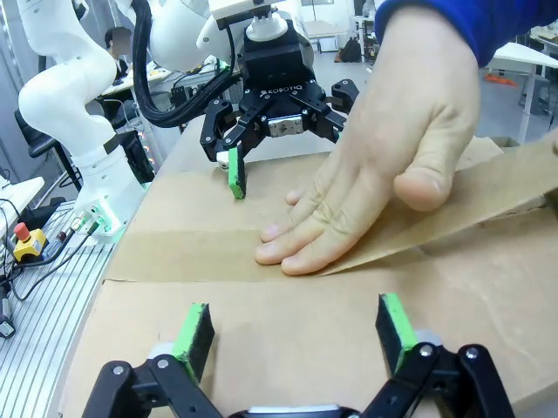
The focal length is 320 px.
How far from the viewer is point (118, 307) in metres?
0.170

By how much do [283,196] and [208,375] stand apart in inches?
6.14

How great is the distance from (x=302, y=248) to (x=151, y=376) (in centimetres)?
12.3

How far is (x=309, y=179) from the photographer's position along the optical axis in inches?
10.59

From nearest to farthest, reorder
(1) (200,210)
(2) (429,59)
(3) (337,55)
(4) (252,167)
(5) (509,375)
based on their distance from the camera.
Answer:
(5) (509,375), (2) (429,59), (1) (200,210), (4) (252,167), (3) (337,55)

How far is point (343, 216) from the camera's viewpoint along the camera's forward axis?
6.95 inches

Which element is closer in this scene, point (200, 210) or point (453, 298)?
point (453, 298)

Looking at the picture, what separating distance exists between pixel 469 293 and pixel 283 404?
0.358 feet

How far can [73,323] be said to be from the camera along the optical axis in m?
0.471

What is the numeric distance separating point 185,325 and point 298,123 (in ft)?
0.690

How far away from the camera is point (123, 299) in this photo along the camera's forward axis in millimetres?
175

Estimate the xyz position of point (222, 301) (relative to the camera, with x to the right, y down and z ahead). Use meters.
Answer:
(-0.031, 0.047, 0.166)

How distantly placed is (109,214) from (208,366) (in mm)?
585

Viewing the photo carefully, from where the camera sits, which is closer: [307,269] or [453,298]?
[453,298]

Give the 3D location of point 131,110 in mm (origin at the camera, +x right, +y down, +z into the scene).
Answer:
(-1070, -767, 2019)

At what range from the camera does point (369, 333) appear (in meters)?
0.139

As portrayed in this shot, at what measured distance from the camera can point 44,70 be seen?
4.077 ft

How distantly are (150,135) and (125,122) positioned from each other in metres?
0.219

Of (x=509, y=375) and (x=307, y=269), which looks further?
(x=307, y=269)

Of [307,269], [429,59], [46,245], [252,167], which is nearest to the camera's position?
[429,59]

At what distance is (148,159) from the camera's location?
2.232 m

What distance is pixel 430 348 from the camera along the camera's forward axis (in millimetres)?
95

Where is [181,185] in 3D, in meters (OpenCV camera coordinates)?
(-0.094, -0.029, 0.292)
